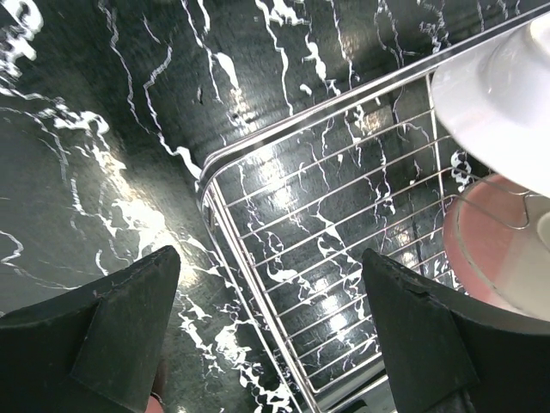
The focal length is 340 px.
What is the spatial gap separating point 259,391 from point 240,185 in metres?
0.234

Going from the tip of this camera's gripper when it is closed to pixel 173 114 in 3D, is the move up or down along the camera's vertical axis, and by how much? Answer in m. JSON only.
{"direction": "up", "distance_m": 0.088}

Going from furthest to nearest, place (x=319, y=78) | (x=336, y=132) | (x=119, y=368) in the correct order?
1. (x=336, y=132)
2. (x=319, y=78)
3. (x=119, y=368)

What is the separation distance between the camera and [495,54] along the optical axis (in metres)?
0.226

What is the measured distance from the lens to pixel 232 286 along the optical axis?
12.10 inches

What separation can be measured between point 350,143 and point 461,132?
0.344 feet

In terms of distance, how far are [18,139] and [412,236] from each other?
1.171 ft

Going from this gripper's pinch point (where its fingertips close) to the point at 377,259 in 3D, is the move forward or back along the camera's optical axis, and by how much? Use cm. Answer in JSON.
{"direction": "back", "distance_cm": 1.8}

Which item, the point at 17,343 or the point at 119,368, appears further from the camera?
the point at 119,368

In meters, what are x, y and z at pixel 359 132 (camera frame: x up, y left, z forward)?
(0.069, -0.074, 0.299)

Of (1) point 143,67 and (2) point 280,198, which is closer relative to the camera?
(1) point 143,67

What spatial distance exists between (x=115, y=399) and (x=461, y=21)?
0.367m

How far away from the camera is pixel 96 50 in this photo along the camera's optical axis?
21.4 cm

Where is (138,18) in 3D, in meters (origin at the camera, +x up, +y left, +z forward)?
(0.124, 0.089, 0.216)

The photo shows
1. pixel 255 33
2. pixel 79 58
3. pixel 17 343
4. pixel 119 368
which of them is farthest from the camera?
pixel 255 33

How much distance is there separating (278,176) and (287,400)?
0.872 ft

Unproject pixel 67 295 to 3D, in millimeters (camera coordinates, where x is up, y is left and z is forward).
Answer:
(-23, 56, 89)

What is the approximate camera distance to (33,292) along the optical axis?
0.250 metres

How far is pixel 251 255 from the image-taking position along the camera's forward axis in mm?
303

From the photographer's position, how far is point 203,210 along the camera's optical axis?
0.272 metres

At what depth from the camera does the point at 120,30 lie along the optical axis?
0.704 feet

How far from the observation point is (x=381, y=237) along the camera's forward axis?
34.8 cm

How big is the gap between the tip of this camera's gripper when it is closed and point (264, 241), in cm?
15.4

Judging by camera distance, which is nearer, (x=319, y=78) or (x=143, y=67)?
(x=143, y=67)

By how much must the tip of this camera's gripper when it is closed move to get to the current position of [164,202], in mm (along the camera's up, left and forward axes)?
(25, 85, 111)

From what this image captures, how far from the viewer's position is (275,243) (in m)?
0.307

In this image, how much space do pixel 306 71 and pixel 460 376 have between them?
0.241 metres
